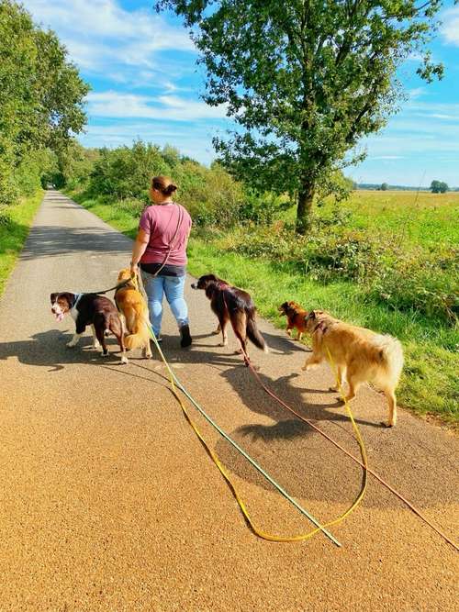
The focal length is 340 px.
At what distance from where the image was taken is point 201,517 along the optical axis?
2467 millimetres

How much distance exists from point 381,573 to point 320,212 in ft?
45.2

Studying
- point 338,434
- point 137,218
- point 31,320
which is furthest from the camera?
point 137,218

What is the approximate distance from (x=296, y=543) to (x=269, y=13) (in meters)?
13.0

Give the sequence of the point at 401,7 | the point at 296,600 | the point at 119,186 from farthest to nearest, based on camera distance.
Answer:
the point at 119,186 → the point at 401,7 → the point at 296,600

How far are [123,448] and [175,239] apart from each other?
2622 mm

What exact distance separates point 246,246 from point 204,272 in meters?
2.61

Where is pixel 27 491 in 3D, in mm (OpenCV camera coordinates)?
(-1562, 1438, 2672)

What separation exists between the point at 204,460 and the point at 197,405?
2.82 ft

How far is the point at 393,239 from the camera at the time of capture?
1026 centimetres

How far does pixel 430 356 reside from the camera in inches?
188

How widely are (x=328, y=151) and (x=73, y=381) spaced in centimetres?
1001

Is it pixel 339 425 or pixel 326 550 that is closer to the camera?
pixel 326 550

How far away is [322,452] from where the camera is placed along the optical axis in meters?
3.13

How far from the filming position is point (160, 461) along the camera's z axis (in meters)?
2.99

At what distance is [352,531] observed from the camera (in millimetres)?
2367

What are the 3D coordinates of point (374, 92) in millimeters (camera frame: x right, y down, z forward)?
(4703, -6958, 11211)

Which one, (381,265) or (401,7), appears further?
(401,7)

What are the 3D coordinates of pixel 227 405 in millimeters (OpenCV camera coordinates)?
(-26, 1114, 3873)

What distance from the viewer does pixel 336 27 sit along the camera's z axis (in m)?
10.4

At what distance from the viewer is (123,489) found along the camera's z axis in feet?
8.83

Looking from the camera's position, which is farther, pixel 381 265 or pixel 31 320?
pixel 381 265

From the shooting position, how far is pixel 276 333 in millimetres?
5930
